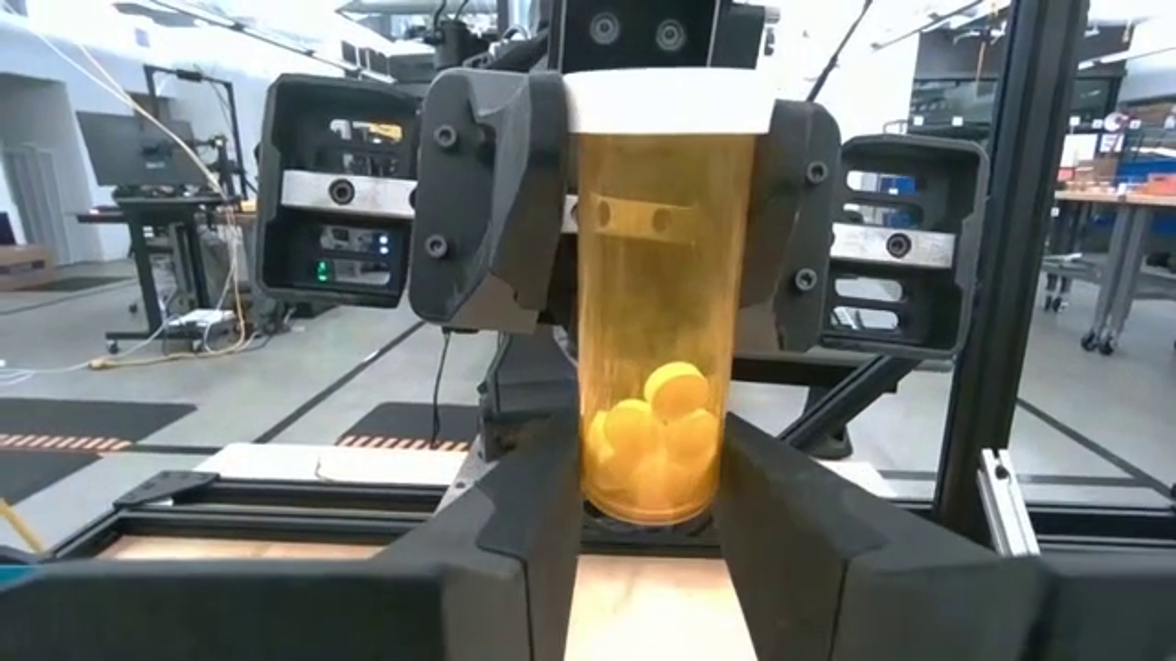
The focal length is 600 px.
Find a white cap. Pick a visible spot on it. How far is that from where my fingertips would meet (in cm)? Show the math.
Where the fingertips would meet: pixel (647, 439), depth ≈ 11.0 cm
White cap: pixel (627, 101), depth ≈ 7.1 cm
Forward = object depth − fingertip depth = 7.1 − 11.0 = -3.9 cm
Right of the fingertips ≈ -0.6 cm
Down from the fingertips ≈ -4.7 cm
Total distance = √(forward² + right² + down²) = √((-3.9)² + (-0.6)² + (-4.7)²) = 6.1 cm
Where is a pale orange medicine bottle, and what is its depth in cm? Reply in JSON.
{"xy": [667, 122], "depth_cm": 7.1}
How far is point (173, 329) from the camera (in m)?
3.705
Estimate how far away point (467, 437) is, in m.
2.559
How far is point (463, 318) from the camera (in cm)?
12.9
